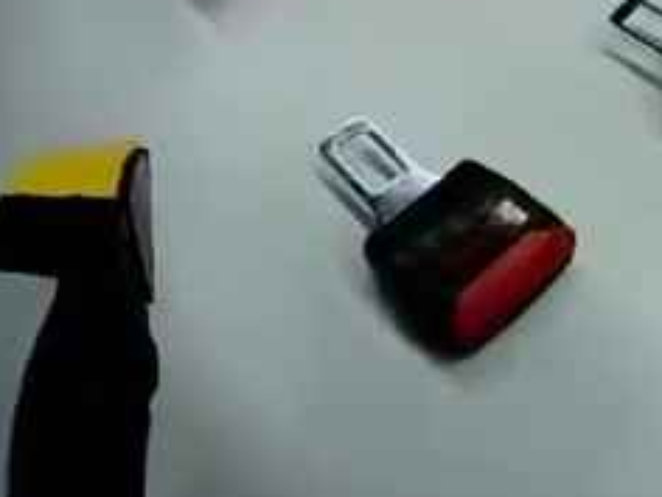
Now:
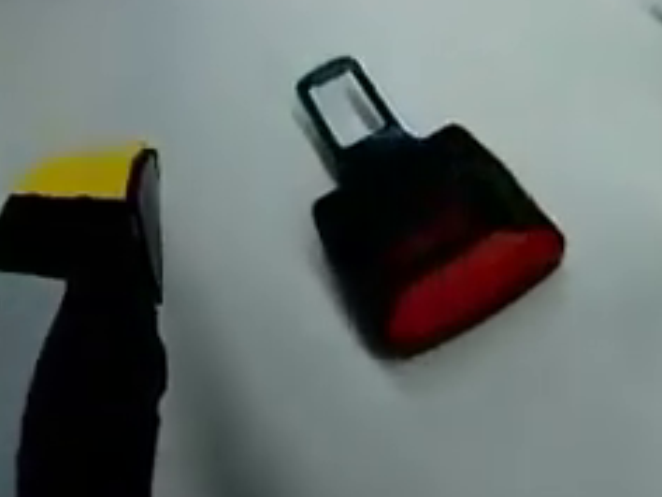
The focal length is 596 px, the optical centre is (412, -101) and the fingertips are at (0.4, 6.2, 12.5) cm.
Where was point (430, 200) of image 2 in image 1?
[461, 221]
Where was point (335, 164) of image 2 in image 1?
[368, 209]
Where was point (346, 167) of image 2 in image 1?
[380, 210]
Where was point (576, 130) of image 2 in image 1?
[558, 155]
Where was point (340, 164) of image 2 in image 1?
[374, 208]
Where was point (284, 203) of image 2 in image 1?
[327, 250]
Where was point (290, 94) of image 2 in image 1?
[313, 156]
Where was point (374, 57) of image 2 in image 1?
[376, 117]
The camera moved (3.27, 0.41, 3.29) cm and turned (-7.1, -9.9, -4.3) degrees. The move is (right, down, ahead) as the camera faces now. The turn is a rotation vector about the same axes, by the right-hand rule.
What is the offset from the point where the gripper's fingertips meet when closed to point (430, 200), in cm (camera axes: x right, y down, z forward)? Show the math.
In image 1: (461, 221)
Lens distortion: large, but it mostly cancels out here
With the camera's turn undone = (461, 221) rotated by (7.1, 9.9, 4.3) degrees = (540, 144)
Shift in x = 540 − 430 = 110 px
Pixels from centre = 540 − 412 = 128 px
Depth = (focal length × move right − pixels from centre × move ahead) ÷ shift = (596 × 3.27 − 128 × 3.29) ÷ 110 = (1948.92 − 421.12) ÷ 110 = 1527.8 ÷ 110 = 13.9 cm
Right of the camera ≈ 0.5 cm
Down from the camera ≈ 7.7 cm
Offset = (right, down, depth) − fingertips = (0.5, 7.7, 13.9) − (0.4, 6.2, 12.5) = (0.1, 1.5, 1.4) cm
Would the fingertips close on that exact spot? maybe
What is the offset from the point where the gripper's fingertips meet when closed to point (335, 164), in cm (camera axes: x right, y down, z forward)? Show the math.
In image 1: (368, 209)
Lens distortion: large, but it mostly cancels out here
With the camera's turn undone = (368, 209) rotated by (7.1, 9.9, 4.3) degrees = (452, 120)
Shift in x = 452 − 335 = 117 px
Pixels from centre = 452 − 412 = 40 px
Depth = (focal length × move right − pixels from centre × move ahead) ÷ shift = (596 × 3.27 − 40 × 3.29) ÷ 117 = (1948.92 − 131.6) ÷ 117 = 1817.32 ÷ 117 = 15.5 cm
Right of the camera ≈ -2.2 cm
Down from the camera ≈ 7.5 cm
Offset = (right, down, depth) − fingertips = (-2.2, 7.5, 15.5) − (0.4, 6.2, 12.5) = (-2.6, 1.3, 3.0) cm
Would the fingertips close on that exact spot? no
